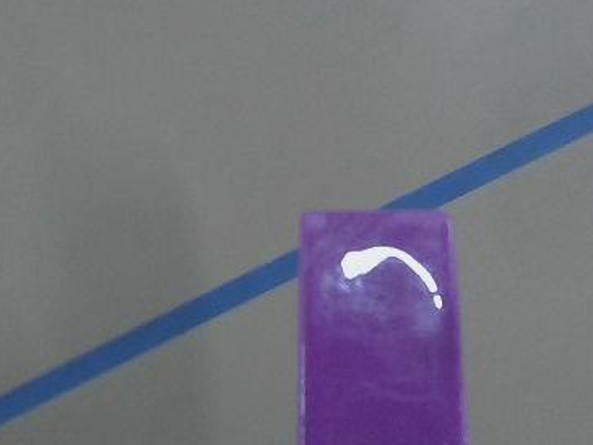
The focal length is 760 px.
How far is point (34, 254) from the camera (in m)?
0.288
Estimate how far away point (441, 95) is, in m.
0.291
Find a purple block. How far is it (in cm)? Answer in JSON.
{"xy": [382, 387], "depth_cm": 14.5}
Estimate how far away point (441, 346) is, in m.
0.146
